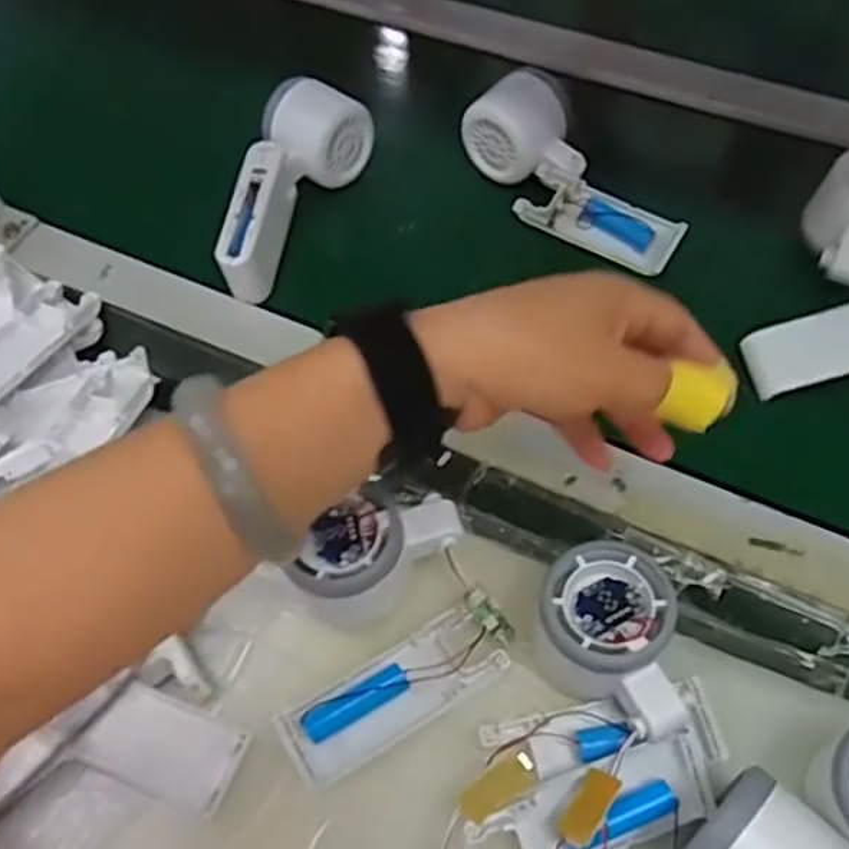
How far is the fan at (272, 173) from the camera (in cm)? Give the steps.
Endpoints: (335, 89), (244, 303)
Physical span ≈ 15.0 cm
Span in pixels = sqrt((335 - 244)^2 + (303 - 89)^2) = 233 px
Focal length ≈ 850 px
Depth = focal length * physical span / span in pixels = 850 * 15.0 / 233 = 54.7 cm
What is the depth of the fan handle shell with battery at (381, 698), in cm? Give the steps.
Endpoints: (298, 767), (502, 638)
Physical span ≈ 11.1 cm
Span in pixels = sqrt((502 - 298)^2 + (767 - 638)^2) = 241 px
Depth = focal length * physical span / span in pixels = 850 * 11.1 / 241 = 39.1 cm
